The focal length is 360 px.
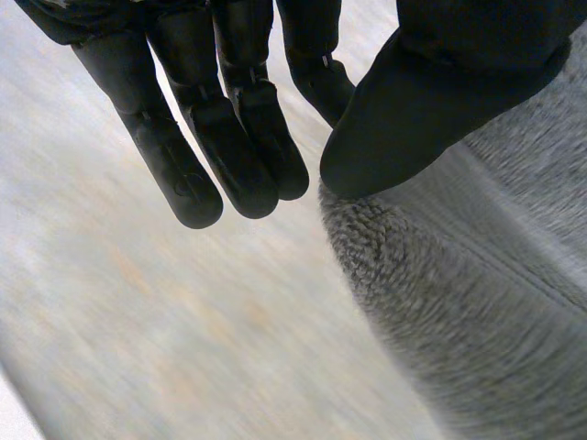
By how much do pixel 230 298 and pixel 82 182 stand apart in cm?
33.0

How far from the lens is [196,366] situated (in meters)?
0.506

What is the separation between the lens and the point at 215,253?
1.814 feet

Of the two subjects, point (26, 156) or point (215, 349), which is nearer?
point (215, 349)

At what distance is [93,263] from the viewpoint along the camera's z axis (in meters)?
0.563

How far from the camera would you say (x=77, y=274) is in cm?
55.9

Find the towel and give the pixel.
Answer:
[477,313]

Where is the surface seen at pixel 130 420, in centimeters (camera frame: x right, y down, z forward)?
(-22.5, 27.2, 49.1)

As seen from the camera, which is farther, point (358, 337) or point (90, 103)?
point (90, 103)

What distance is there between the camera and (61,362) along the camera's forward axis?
0.522 meters

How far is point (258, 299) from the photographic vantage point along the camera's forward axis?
52.8 centimetres

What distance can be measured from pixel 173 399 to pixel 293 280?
23.2cm

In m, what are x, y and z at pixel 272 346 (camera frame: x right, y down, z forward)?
(-0.030, 0.175, 0.507)

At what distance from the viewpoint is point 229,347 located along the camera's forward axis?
1.674ft

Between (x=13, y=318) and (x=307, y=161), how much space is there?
517 mm

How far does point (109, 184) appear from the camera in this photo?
1.973ft

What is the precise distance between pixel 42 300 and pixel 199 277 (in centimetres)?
24.9
